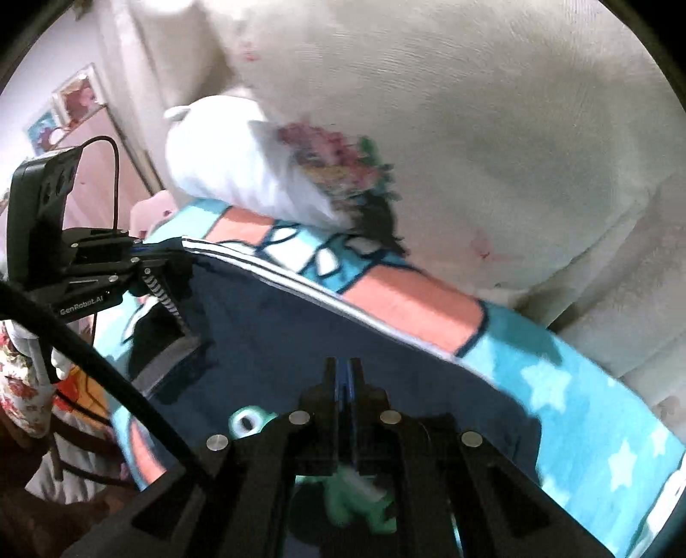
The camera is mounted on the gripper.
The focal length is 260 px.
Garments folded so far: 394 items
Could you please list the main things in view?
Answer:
Dark striped garment, two black grippers, patterned sheet, white pillow-like object, pale draped fabric, pictures
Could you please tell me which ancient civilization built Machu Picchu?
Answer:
Machu Picchu was built by the Inca civilization.
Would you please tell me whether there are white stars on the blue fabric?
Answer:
Yes, there are white stars on the blue fabric.
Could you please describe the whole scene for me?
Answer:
A dark navy garment with white stripes along its edge lies on a colorful sheet with blue, coral and white star patterns. A black gripper reaches in from the bottom, and another black robotic gripper is holding part of the garment on the left. Behind them are a white pillow-like object and pale draped fabric with a floral design.
The spot at pixel <470, 361> and the pants at <275, 335>: which of them is farther from the lens?
Answer:
The pants at <275, 335>, by depth.
How far is the spot at pixel <366, 307> away from the spot at pixel <290, 432> (centimetres)?
Answer:
Estimated: 19.2 centimeters.
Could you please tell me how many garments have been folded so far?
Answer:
So far, 394 garments have been folded.
Can you estimate how far the pants at <275, 335> is from the spot at pixel <319, 259> (centimetres)?
Answer:
Around 10.7 centimeters.
